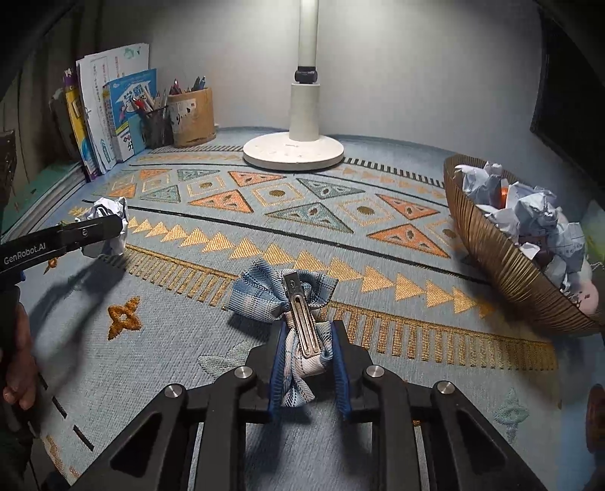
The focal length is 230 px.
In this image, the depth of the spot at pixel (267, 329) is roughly 14.3 cm.
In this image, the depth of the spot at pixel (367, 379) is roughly 7.3 cm.
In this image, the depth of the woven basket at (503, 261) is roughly 11.7 cm.
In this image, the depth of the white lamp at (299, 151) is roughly 30.9 cm.
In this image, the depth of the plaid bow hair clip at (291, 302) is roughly 12.7 cm.
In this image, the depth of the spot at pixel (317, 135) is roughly 34.7 cm.
